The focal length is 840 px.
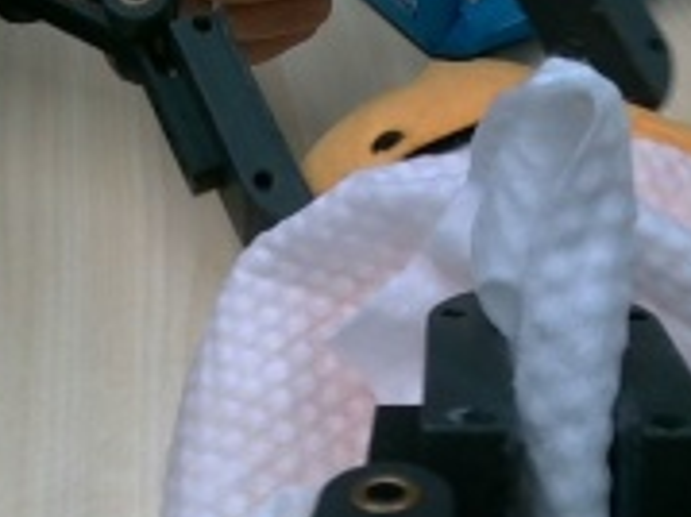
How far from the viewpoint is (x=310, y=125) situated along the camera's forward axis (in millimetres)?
289

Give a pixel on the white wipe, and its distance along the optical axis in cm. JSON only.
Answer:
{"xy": [561, 275], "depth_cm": 8.1}

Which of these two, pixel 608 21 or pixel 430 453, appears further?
pixel 608 21

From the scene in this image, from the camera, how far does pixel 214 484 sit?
9.3 cm

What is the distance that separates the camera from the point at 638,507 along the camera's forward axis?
2.72 inches

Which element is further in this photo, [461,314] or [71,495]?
[71,495]

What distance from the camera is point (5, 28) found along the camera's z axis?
34.1 centimetres

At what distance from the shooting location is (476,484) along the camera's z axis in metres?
0.070

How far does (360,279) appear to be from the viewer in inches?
4.11

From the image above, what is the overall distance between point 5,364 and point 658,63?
0.177m

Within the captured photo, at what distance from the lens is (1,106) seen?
1.006ft

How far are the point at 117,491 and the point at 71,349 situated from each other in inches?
1.85

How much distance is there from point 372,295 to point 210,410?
0.023 meters

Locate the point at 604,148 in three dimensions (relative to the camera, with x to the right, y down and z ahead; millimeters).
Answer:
(26, -11, 83)

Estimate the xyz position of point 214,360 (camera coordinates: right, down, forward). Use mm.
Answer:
(-15, 12, 102)

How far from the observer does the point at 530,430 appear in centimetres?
7.7

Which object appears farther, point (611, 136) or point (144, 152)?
point (144, 152)

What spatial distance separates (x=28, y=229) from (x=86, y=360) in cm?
5.7
